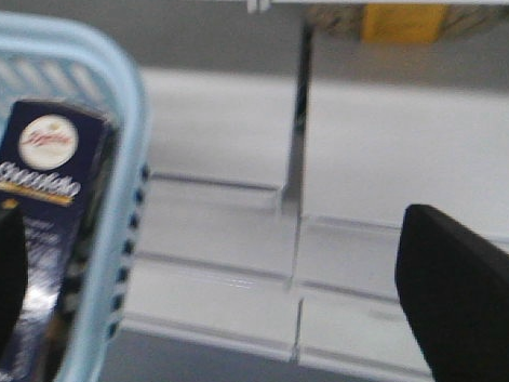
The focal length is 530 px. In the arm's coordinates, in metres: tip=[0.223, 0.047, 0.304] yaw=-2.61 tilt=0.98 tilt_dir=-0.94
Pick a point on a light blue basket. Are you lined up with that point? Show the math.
Light blue basket: pixel (121, 87)
Spot straight below the gripper: below the image
Offset right in the image ≈ -0.053 m
Offset up in the image ≈ 0.110 m
Image right, in the arm's axes = (cos(yaw), sin(yaw)) = (cos(-2.61), sin(-2.61)) = (-0.862, -0.507)
Image up, in the arm's axes = (-sin(yaw), cos(yaw)) = (0.507, -0.862)
Move = offset right · image right + offset up · image up = -0.053 · (-0.862, -0.507) + 0.110 · (0.507, -0.862) = (0.101, -0.068) m
New position = tip + move = (0.223, 0.047) + (0.101, -0.068) = (0.324, -0.021) m
Length of the move = √(0.101² + (-0.068)²) = 0.122 m
Lined up (within 0.02 m)? 0.122 ≥ 0.02, so no
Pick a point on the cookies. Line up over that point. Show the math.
Cookies: pixel (45, 184)
Spot straight below the gripper: below the image
Offset right in the image ≈ -0.080 m
Offset up in the image ≈ 0.060 m
Image right, in the arm's axes = (cos(yaw), sin(yaw)) = (cos(-2.61), sin(-2.61)) = (-0.862, -0.507)
Image up, in the arm's axes = (-sin(yaw), cos(yaw)) = (0.507, -0.862)
Move = offset right · image right + offset up · image up = -0.080 · (-0.862, -0.507) + 0.060 · (0.507, -0.862) = (0.099, -0.011) m
New position = tip + move = (0.223, 0.047) + (0.099, -0.011) = (0.322, 0.036) m
Length of the move = √(0.099² + (-0.011)²) = 0.100 m
Lined up to begin with (within 0.02 m)? 0.100 ≥ 0.02, so no
